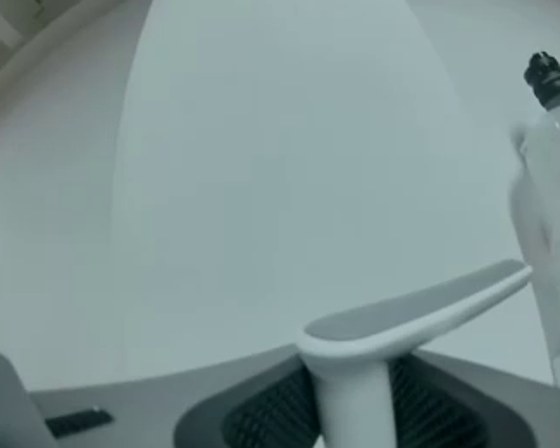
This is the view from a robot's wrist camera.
Pixel [250, 28] or the grey top grip at pixel [355, 423], farther from camera?
pixel [250, 28]
Can you tell if pixel [410, 64] is more than 100 millimetres away from the camera? Reply YES or NO.
YES.
Which one is deeper in the image, pixel [121, 224] or pixel [398, 116]?
pixel [121, 224]
How far does pixel [314, 264] lie from the point of view of this shot, in mm? Leave out the unit.
285
